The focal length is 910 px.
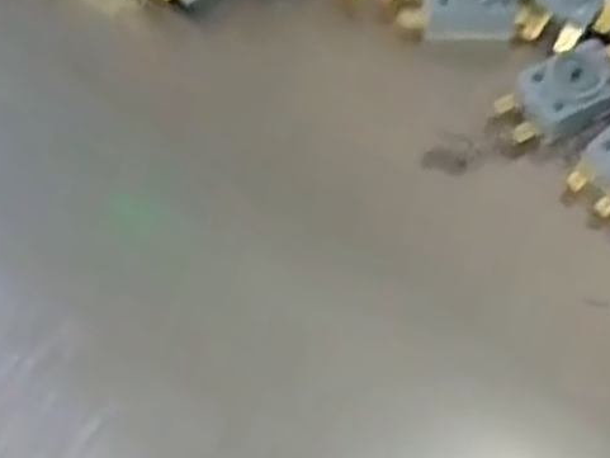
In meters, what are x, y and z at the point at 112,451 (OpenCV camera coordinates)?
(-0.066, 0.077, 0.311)

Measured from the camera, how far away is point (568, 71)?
367 mm

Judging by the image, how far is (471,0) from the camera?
384 mm

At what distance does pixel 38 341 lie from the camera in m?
0.334

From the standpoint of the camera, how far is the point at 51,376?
32.6 cm

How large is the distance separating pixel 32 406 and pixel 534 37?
9.99 inches

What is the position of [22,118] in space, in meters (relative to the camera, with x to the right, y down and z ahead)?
(-0.118, -0.046, 0.384)

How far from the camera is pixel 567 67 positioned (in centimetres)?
36.7

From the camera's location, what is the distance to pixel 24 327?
0.336 meters

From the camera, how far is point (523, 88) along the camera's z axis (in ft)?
1.205

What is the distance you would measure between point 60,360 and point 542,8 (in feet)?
0.789

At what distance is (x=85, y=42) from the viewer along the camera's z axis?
1.317 ft

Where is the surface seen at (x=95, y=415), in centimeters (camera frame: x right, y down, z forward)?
(-7.3, 6.6, 31.7)

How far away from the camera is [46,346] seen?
33.2 centimetres
